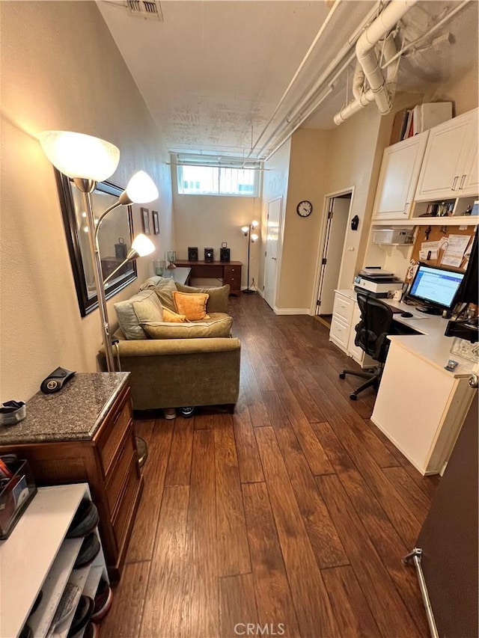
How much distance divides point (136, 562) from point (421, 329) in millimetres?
2373

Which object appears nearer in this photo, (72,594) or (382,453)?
(72,594)

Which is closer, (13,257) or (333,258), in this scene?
(13,257)

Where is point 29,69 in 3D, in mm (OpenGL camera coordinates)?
(-928, 1105, -1139)

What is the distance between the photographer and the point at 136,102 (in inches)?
112

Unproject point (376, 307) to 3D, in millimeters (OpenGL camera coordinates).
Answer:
(1169, 96, -2193)

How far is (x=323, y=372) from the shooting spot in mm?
2873

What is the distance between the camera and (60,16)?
1372 mm

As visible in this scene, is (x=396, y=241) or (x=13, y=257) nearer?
(x=13, y=257)

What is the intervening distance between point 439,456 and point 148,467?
6.19 ft

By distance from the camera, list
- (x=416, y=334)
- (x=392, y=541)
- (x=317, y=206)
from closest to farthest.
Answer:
(x=392, y=541) → (x=416, y=334) → (x=317, y=206)

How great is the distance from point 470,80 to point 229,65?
2.11 meters

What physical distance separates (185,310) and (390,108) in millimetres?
2846

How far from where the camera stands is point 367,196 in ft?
10.2

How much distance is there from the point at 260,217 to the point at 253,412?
5.02 metres

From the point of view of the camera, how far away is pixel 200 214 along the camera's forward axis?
5988mm

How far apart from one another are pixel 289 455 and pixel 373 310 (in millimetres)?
1396

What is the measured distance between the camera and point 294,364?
302 centimetres

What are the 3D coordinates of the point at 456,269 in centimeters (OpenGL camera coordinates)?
(194, 44, -230)

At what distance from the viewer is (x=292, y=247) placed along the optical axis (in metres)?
4.44

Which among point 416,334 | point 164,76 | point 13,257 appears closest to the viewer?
point 13,257

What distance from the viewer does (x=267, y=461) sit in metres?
1.76

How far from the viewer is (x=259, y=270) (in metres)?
6.30
